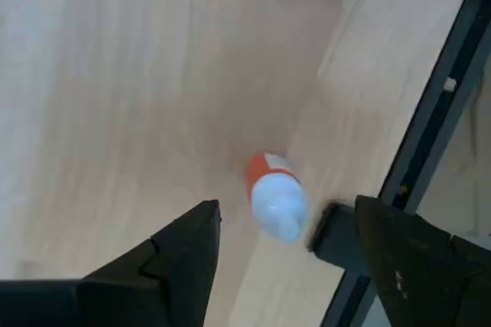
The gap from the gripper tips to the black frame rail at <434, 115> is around 0.077 m.
